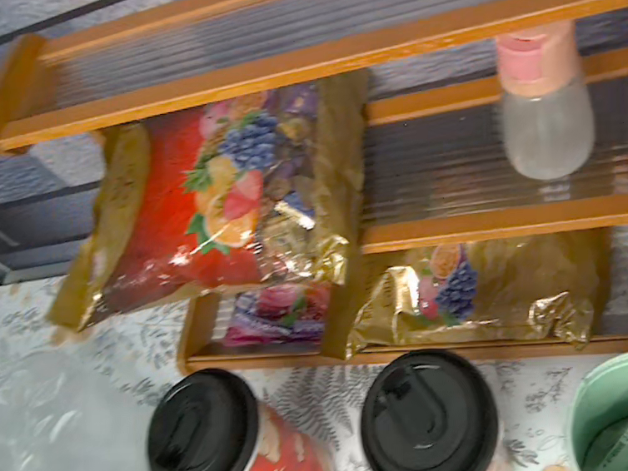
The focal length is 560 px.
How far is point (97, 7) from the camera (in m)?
0.48
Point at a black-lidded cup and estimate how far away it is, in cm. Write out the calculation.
Pixel: (429, 418)
Edges: (363, 450), (498, 419)
Span in the image = √((498 − 363)² + (450 − 419)²) = 139 px
True span ≈ 8.4 cm
Depth = focal length × true span / span in the image = 560 × 8.4 / 139 = 33.8 cm
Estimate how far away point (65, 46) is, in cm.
46.9
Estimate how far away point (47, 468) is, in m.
0.65
